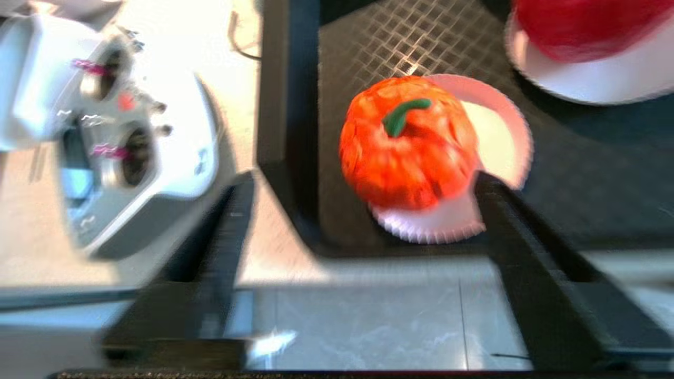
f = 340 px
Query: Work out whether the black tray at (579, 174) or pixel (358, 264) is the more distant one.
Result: pixel (358, 264)
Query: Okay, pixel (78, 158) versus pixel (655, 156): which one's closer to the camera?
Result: pixel (655, 156)
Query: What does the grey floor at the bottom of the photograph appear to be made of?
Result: Stone or ceramic tiles
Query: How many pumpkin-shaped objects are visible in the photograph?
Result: One
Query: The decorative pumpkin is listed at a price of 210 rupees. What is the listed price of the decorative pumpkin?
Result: The decorative pumpkin is listed at 210 rupees.
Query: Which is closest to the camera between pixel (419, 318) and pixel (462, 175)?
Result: pixel (462, 175)
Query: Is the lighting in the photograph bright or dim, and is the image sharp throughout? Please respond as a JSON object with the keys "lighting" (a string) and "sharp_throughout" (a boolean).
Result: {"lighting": "bright", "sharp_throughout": false}
